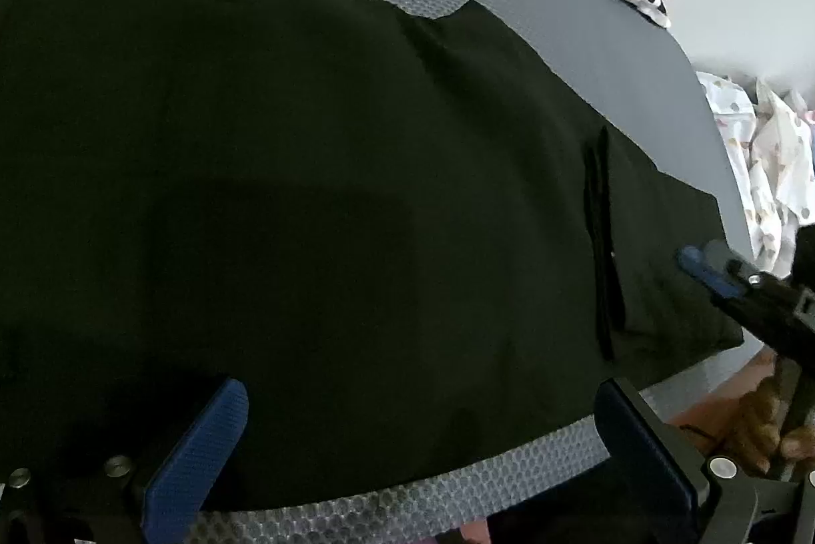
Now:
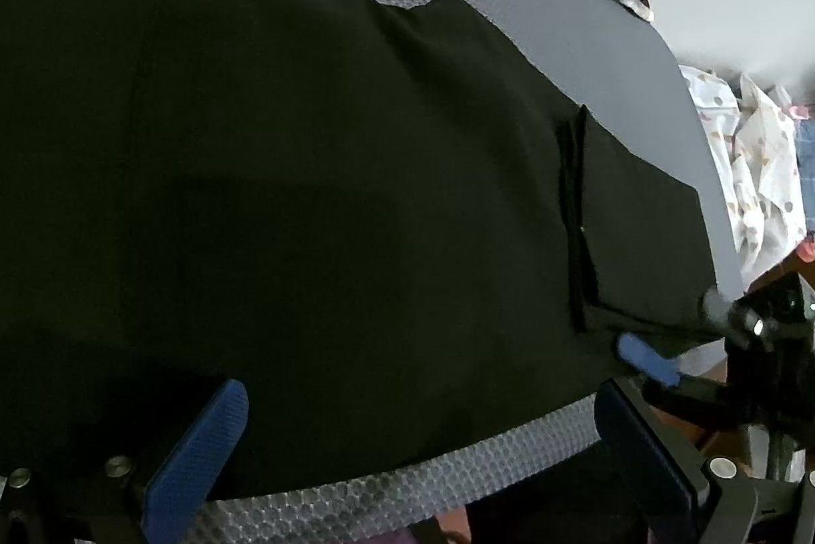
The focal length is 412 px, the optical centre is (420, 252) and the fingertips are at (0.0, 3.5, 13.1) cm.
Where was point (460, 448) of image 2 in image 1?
[478, 461]
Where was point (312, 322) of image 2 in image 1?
[332, 333]
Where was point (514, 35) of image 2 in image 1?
[537, 45]
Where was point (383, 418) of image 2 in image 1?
[402, 431]
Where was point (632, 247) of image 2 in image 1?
[655, 259]
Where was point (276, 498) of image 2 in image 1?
[291, 510]
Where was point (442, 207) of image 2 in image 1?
[469, 219]
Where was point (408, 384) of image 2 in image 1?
[428, 397]
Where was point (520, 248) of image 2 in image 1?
[546, 261]
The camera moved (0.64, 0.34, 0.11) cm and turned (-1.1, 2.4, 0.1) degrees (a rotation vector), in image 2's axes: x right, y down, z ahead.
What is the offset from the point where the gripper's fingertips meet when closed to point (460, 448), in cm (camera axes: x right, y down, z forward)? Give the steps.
Match in image 1: (478, 461)
Lens distortion: too large to triangulate
Depth by eye: about 16.7 cm
Right of the camera: about 1.8 cm
Down from the camera: about 8.7 cm
Offset = (right, down, depth) - fingertips = (1.8, 8.7, 16.7) - (0.0, 3.5, 13.1) = (1.8, 5.2, 3.6) cm
Would the fingertips close on that exact spot? no
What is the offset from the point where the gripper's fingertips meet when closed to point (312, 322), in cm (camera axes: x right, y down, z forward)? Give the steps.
Match in image 1: (332, 333)
Lens distortion: too large to triangulate
Depth by eye: about 13.3 cm
Right of the camera = (x - centre x) * depth / focal length = (312 - 420) * 13.3 / 412 = -3.5 cm
Down from the camera = (y - centre y) * depth / focal length = (322 - 252) * 13.3 / 412 = 2.3 cm
Offset = (right, down, depth) - fingertips = (-3.5, 2.3, 13.3) - (0.0, 3.5, 13.1) = (-3.5, -1.2, 0.2) cm
Would the fingertips close on that exact spot? maybe
